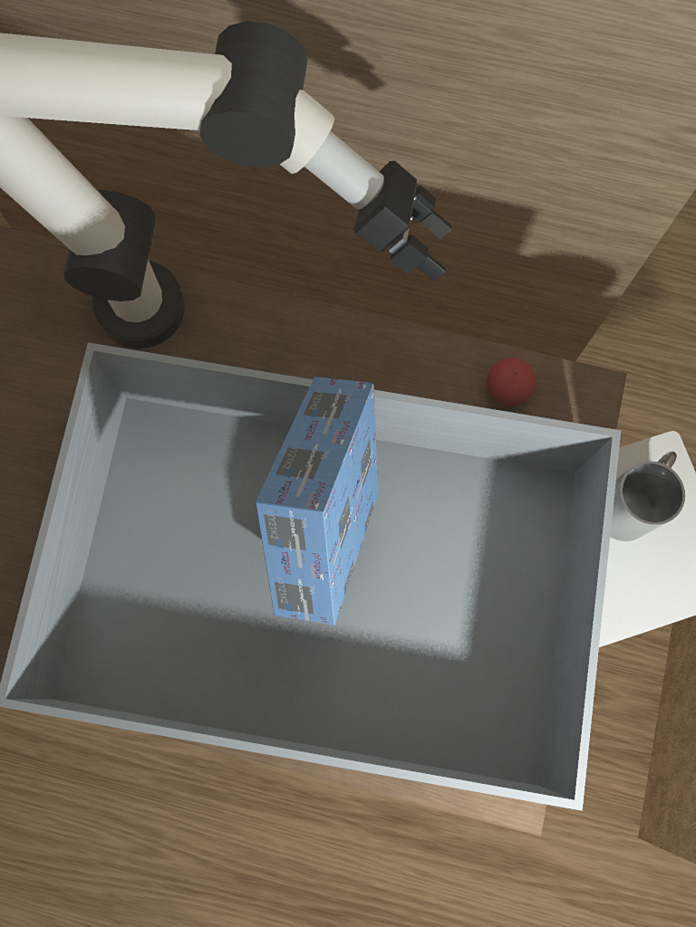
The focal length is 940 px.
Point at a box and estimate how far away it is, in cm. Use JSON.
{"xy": [320, 500], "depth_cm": 83.9}
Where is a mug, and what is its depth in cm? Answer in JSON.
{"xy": [646, 498], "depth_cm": 118.0}
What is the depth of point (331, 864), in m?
1.67
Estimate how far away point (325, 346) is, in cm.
123.1
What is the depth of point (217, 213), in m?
1.51
